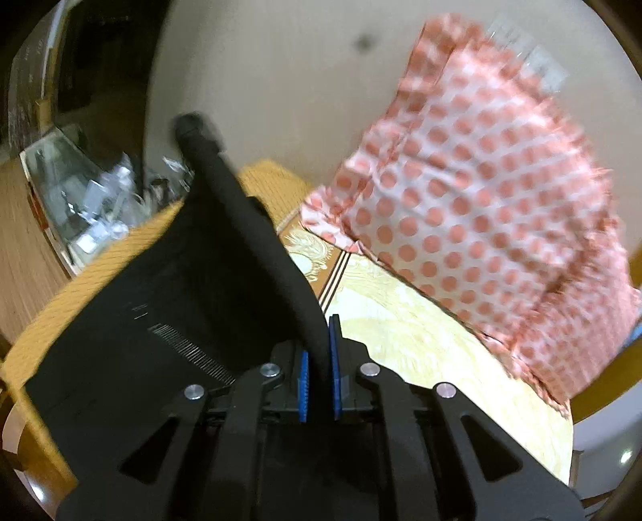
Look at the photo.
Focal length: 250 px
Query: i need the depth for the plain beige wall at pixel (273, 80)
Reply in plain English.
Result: The distance between the lens and the plain beige wall at pixel (273, 80) is 15.2 in.
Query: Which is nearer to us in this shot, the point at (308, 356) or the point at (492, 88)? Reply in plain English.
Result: Between the point at (308, 356) and the point at (492, 88), the one closer to the camera is the point at (308, 356).
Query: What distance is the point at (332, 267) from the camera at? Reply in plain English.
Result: The point at (332, 267) lies at roughly 13.1 in from the camera.
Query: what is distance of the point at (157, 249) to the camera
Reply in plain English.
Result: The range from the camera to the point at (157, 249) is 8.6 in.
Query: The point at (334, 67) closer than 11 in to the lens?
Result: No.
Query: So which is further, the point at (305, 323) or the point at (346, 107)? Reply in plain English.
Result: Measured from the camera, the farther of the point at (305, 323) and the point at (346, 107) is the point at (346, 107).
